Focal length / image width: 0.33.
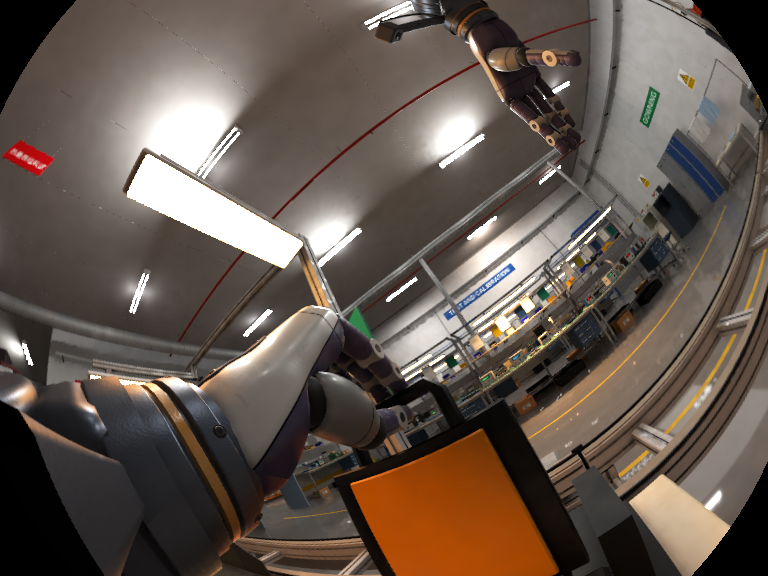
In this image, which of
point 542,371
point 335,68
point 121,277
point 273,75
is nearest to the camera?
point 273,75

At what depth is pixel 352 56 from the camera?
2.224m

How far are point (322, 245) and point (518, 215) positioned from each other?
7.051 m

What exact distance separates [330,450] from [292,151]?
27.008 ft

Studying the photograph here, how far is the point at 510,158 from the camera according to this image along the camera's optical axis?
5.247m

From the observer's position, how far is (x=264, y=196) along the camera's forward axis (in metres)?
3.356

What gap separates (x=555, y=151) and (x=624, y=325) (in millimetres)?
4565

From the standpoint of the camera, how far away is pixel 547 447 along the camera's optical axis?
1904mm

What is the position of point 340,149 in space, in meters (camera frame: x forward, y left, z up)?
(3.361, 0.648, 2.063)

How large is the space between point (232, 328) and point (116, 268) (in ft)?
10.690

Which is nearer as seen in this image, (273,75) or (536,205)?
(273,75)

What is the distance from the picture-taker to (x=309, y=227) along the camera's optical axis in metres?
4.318

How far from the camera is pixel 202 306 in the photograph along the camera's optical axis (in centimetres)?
400.9

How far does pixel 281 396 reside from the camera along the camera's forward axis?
0.072 m

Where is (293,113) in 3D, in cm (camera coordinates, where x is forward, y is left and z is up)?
(256.8, 115.6, 222.8)

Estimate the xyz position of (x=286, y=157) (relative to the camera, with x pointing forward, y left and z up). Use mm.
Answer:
(3044, 1361, 1821)

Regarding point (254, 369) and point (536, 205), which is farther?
point (536, 205)

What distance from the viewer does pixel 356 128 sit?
3180 mm

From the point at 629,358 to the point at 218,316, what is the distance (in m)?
7.378

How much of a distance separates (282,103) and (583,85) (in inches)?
296.41

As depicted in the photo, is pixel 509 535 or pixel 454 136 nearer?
pixel 509 535

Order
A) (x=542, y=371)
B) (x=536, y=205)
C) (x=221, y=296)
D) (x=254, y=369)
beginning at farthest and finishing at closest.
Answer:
(x=536, y=205), (x=542, y=371), (x=221, y=296), (x=254, y=369)

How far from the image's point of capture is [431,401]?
4.882 m
